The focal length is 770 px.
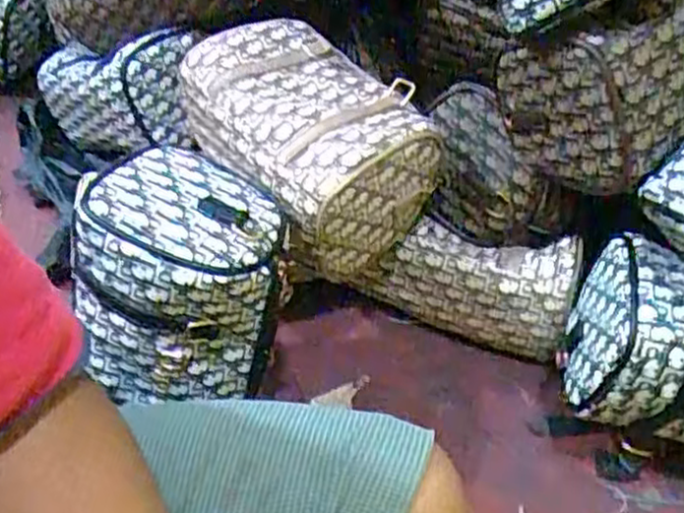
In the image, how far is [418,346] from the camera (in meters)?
0.745

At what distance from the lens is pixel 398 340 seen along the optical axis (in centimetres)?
75.3

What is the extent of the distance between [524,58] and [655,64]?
0.099 meters

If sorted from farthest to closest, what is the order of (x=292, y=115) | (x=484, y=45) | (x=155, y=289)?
(x=484, y=45), (x=292, y=115), (x=155, y=289)

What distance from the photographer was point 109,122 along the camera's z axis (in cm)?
82.2

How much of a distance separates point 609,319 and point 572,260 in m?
0.108

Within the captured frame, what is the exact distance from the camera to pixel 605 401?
1.906ft

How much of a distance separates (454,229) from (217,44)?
0.282m

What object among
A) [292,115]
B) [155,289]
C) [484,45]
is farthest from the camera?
[484,45]

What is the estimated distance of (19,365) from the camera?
0.355 metres

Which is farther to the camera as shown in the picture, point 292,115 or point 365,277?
point 365,277

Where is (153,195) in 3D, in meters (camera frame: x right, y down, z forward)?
(-0.135, -0.044, 0.549)

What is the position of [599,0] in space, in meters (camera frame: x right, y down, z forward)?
(0.175, -0.174, 0.524)

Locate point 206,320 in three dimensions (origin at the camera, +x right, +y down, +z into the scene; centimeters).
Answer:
(-9.6, 4.5, 54.4)

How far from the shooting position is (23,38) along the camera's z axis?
101.7cm

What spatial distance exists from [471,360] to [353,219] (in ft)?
0.679

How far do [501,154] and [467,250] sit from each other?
9.2 cm

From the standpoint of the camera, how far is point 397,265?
0.714 m

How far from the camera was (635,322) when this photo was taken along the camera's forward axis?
55.0cm

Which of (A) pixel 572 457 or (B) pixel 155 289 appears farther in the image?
(A) pixel 572 457

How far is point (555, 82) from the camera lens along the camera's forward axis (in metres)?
0.568

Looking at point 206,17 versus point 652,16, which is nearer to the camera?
point 652,16

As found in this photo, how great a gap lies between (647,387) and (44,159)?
70.0 cm
